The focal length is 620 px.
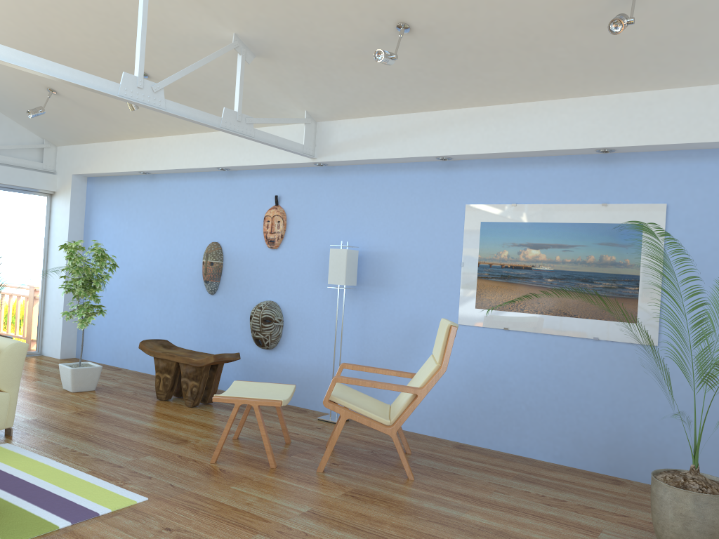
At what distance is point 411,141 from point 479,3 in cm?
139

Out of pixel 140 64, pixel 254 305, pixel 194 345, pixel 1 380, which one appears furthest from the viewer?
pixel 194 345

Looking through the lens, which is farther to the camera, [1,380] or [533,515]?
[1,380]

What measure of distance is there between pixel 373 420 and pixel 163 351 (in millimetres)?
2485

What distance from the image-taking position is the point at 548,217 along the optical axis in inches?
177

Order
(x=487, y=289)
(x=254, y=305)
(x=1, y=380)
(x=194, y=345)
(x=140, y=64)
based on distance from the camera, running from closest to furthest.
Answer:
(x=140, y=64), (x=1, y=380), (x=487, y=289), (x=254, y=305), (x=194, y=345)

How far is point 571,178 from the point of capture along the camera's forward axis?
444 cm

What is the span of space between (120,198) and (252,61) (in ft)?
10.4

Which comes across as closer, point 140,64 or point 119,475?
point 119,475

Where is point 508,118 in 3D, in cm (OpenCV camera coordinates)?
(108, -109, 449)

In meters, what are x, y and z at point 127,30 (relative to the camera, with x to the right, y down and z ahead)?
(-1.82, -1.88, 4.89)

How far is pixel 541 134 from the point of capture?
4.36 metres

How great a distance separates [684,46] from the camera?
3.58 meters

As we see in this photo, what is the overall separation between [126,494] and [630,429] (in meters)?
3.17

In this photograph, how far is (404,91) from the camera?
469 centimetres

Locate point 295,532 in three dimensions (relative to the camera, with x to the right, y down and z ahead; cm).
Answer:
(-31, 127, 300)

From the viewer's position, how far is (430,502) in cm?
351

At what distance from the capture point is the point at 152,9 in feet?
14.9

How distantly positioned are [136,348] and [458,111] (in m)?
4.45

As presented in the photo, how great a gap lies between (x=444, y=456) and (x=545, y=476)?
704mm

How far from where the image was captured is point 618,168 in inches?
168

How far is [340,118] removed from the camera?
17.3 ft

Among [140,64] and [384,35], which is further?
[384,35]
